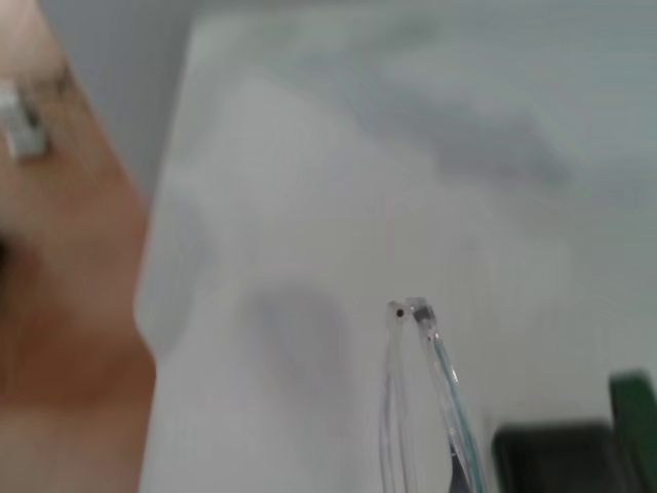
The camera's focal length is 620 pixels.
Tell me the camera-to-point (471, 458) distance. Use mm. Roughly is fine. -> 337 mm
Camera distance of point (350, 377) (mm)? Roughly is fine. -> 372 mm
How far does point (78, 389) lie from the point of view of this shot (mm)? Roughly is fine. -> 1079 mm
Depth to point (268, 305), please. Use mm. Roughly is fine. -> 408 mm
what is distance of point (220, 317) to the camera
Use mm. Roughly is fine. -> 403 mm
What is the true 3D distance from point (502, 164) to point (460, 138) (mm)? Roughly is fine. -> 43 mm
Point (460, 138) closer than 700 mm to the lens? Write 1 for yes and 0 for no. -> 1
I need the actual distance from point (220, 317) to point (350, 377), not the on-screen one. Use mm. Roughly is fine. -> 95 mm
